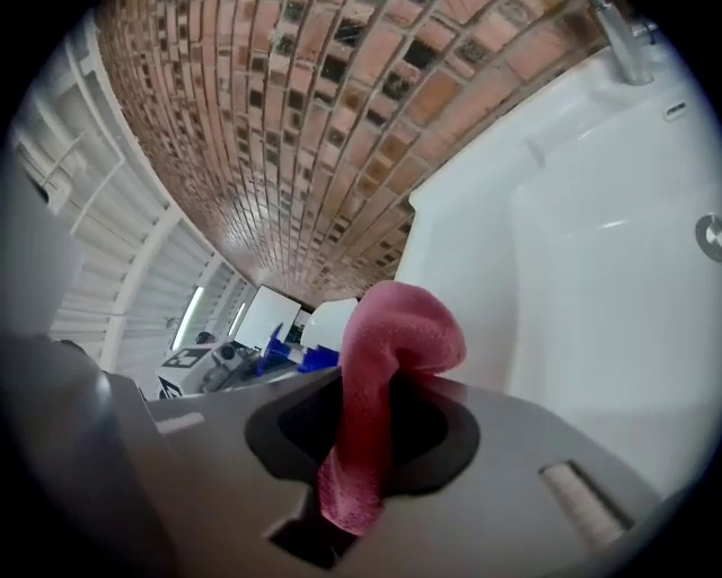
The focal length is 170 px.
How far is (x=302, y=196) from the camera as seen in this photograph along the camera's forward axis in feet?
1.81

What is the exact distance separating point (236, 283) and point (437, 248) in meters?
5.55

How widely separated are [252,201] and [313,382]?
0.90 m

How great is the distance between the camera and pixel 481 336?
6.41 inches

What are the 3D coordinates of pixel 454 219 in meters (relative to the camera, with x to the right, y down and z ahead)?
(0.158, -0.116, 0.270)

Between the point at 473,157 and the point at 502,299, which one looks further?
the point at 473,157

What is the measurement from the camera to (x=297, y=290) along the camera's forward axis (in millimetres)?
2352

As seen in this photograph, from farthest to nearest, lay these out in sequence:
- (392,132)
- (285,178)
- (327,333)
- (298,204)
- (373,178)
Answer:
(327,333), (298,204), (285,178), (373,178), (392,132)

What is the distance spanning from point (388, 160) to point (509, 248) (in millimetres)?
321

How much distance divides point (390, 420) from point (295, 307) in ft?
11.40

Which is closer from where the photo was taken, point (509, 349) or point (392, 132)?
point (509, 349)

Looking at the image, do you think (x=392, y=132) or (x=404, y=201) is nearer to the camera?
(x=392, y=132)

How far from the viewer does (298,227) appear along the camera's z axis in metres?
0.76

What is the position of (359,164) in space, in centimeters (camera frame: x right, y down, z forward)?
(-1.3, -30.1, 37.2)

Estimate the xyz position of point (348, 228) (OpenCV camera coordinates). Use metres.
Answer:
(-0.065, -0.218, 0.638)

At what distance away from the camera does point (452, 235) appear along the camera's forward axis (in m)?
0.26

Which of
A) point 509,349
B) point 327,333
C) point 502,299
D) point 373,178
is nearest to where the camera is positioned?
point 509,349

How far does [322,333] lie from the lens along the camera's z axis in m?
1.90

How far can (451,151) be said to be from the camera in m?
0.27

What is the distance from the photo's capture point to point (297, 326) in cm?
350.0

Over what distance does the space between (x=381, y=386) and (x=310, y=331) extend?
7.196ft

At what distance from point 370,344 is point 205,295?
5.09 metres

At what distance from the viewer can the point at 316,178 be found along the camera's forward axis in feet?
1.50
